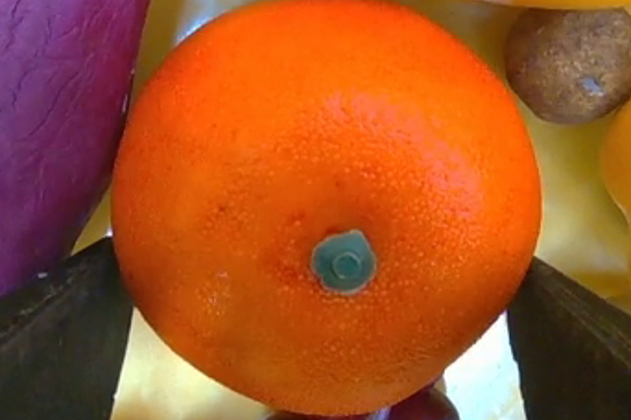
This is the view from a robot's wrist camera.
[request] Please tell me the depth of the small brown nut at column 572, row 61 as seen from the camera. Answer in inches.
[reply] Approximately 5.4 in.
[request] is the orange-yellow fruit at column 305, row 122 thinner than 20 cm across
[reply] yes
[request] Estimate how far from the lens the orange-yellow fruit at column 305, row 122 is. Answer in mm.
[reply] Roughly 108 mm.
